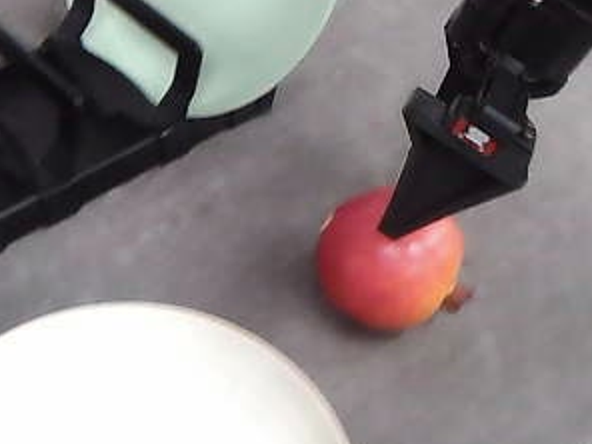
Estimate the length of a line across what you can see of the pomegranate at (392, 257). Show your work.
Real size ≈ 8.2 cm
Edges: (320, 282), (460, 235)
Size in the image = √((460 − 320)² + (282 − 235)²) = 148 px
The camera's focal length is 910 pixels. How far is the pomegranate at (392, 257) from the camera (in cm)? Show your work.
Distance from the camera = focal length × real size ÷ size in the image = 910 × 8.2 ÷ 148 = 50.4 cm
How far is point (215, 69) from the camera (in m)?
0.579
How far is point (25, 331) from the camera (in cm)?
44.4
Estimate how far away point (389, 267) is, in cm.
48.5
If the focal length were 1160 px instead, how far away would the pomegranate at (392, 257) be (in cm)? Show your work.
Distance from the camera = focal length × real size ÷ size in the image = 1160 × 8.2 ÷ 148 = 64.3 cm
